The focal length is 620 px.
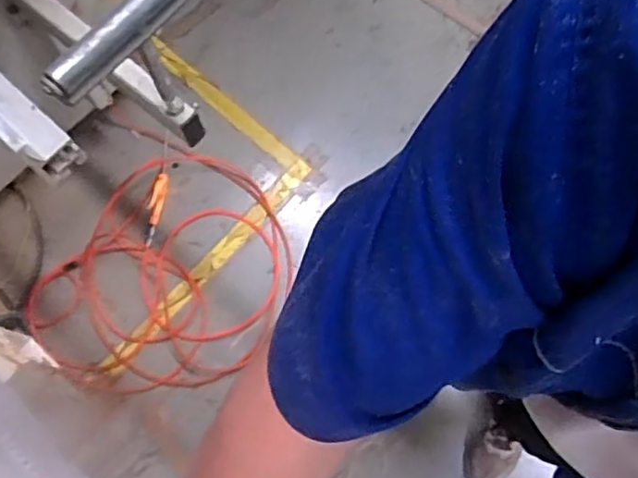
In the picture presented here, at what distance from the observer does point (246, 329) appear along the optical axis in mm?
1512

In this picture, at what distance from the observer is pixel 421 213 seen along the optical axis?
0.244 metres

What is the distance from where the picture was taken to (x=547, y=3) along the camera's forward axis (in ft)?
0.622

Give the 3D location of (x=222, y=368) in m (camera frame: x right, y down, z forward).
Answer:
(-0.233, 0.312, 1.486)

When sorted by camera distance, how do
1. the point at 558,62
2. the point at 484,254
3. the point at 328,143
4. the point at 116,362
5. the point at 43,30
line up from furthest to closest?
the point at 328,143 > the point at 116,362 > the point at 43,30 > the point at 484,254 > the point at 558,62

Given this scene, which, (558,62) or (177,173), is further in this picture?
(177,173)

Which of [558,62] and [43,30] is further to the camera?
[43,30]

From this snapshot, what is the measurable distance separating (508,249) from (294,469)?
177mm

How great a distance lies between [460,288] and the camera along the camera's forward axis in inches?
9.49

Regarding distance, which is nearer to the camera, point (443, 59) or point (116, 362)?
point (116, 362)

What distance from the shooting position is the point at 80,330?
153.9 cm

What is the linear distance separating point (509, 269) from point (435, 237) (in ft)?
0.101

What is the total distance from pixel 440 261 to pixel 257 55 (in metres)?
1.668

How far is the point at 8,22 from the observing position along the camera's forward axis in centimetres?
125.4

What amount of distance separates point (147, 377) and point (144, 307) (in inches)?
6.76

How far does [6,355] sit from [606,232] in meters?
1.088

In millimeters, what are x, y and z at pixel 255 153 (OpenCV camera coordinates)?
(-173, -235, 1684)

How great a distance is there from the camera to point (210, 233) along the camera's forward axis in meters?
1.609

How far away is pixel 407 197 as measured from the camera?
25.4 cm

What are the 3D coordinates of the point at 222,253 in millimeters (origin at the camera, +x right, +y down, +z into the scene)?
(-248, 38, 1583)

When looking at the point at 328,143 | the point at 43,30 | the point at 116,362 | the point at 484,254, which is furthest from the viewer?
the point at 328,143

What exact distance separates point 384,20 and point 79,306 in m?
1.180

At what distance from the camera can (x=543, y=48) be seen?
18.9 centimetres
